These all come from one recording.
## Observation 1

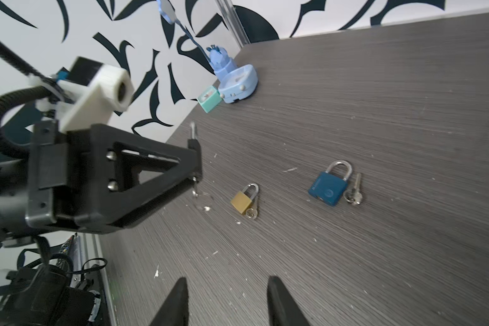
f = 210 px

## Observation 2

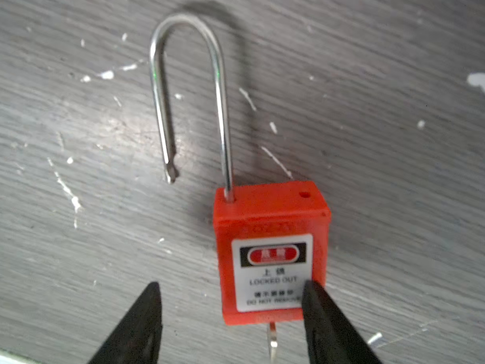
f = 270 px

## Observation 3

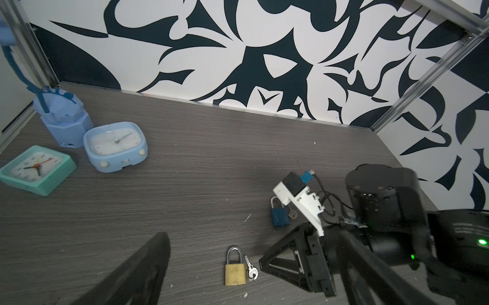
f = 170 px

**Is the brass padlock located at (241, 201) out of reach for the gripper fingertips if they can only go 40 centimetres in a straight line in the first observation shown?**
No

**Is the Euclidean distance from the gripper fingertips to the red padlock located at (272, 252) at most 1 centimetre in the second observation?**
No

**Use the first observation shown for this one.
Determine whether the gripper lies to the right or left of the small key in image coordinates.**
Left

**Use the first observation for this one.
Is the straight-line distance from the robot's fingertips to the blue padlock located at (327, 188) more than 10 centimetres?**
Yes

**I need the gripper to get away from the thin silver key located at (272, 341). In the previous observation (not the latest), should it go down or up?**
Up

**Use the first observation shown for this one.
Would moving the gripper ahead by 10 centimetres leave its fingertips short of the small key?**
Yes

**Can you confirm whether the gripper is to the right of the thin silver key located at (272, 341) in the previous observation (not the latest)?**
No

